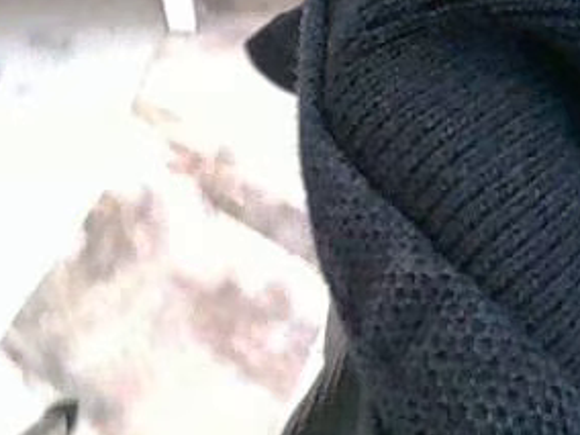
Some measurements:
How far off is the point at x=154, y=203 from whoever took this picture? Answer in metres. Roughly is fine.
0.98 metres
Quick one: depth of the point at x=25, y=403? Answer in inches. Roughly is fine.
34 inches
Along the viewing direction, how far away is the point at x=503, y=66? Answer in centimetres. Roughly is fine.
6 centimetres
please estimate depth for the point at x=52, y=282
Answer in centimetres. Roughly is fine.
93 centimetres
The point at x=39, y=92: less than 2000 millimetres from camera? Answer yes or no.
yes
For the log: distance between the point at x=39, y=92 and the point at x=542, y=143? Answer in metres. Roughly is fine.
1.07 metres
